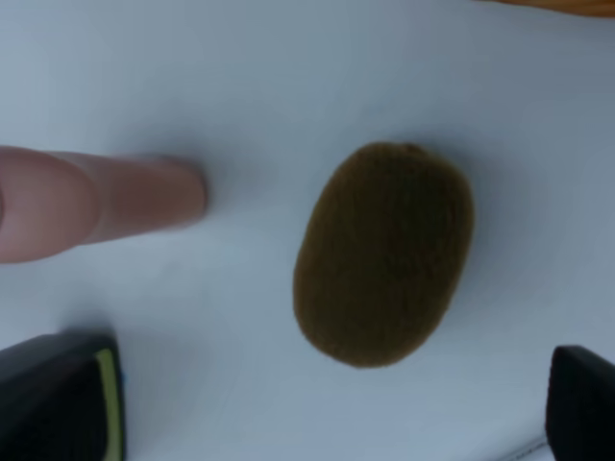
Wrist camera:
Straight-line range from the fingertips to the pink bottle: 7.9 cm.
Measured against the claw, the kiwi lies right.
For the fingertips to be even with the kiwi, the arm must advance 6.7 cm.
